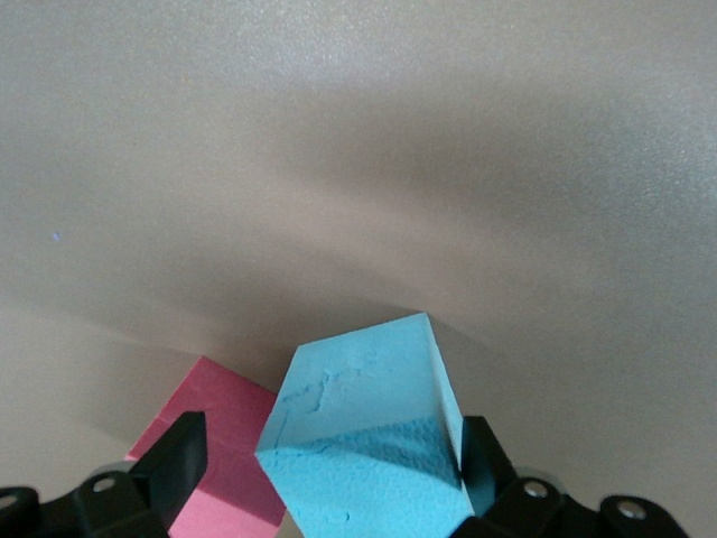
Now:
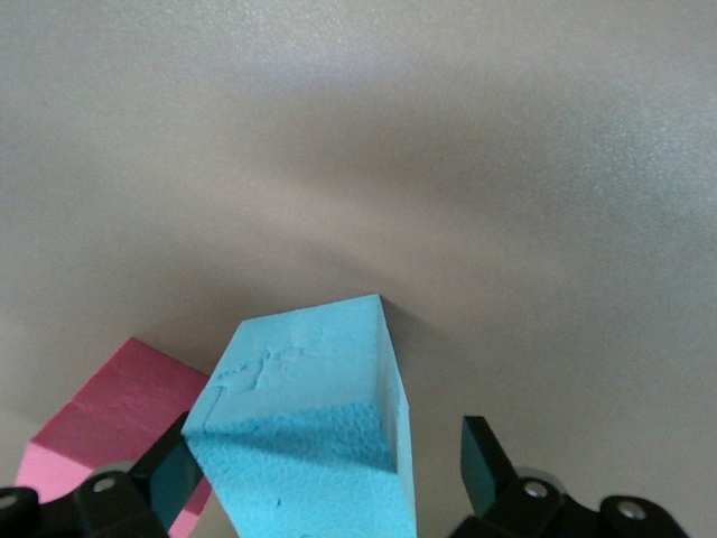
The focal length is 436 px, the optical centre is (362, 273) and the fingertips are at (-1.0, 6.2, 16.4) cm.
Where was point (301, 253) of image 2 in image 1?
[346, 270]
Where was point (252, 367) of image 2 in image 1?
[313, 389]
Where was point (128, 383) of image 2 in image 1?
[204, 400]
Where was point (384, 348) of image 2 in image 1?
[436, 365]
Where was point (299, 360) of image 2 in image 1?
[357, 381]
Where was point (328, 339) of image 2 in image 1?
[382, 359]
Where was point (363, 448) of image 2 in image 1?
[425, 462]
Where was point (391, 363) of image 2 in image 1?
[443, 379]
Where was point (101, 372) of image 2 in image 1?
[180, 389]
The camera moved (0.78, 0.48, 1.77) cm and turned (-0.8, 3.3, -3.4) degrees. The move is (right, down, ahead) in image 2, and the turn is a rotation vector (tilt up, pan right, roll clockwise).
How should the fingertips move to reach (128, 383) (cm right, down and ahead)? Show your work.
Match in image 1: (204, 400)
Lens distortion: small
With the camera's turn undone = (204, 400) rotated by (0.8, -3.3, 3.4) degrees = (168, 386)
Disparity in x = 168 - 128 = 40 px
Pixels from centre = 168 - 362 = -194 px
Depth = (focal length × move right - pixels from centre × move ahead) / disparity = (436 × 0.78 - (-194) × 1.77) / 40 = (340.08 - (-343.38)) / 40 = 683.46 / 40 = 17.1 cm
Right of the camera = (x - centre x) × depth / focal length = (128 - 362) × 17.1 / 436 = -9.2 cm
Down from the camera = (y - centre y) × depth / focal length = (383 - 273) × 17.1 / 436 = 4.3 cm
Offset = (right, down, depth) - fingertips = (-9.2, 4.3, 17.1) - (-1.0, 6.2, 16.4) = (-8.2, -1.9, 0.7) cm
Between the fingers? no
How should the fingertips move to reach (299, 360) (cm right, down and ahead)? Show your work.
Match in image 1: (357, 381)
Lens distortion: small
With the camera's turn undone = (357, 381) rotated by (0.8, -3.3, 3.4) degrees = (326, 374)
Disparity in x = 326 - 299 = 27 px
Pixels from centre = 326 - 362 = -36 px
Depth = (focal length × move right - pixels from centre × move ahead) / disparity = (436 × 0.78 - (-36) × 1.77) / 27 = (340.08 - (-63.72)) / 27 = 403.8 / 27 = 15.0 cm
Right of the camera = (x - centre x) × depth / focal length = (299 - 362) × 15.0 / 436 = -2.2 cm
Down from the camera = (y - centre y) × depth / focal length = (360 - 273) × 15.0 / 436 = 3.0 cm
Offset = (right, down, depth) - fingertips = (-2.2, 3.0, 15.0) - (-1.0, 6.2, 16.4) = (-1.2, -3.2, -1.4) cm
Between the fingers? no
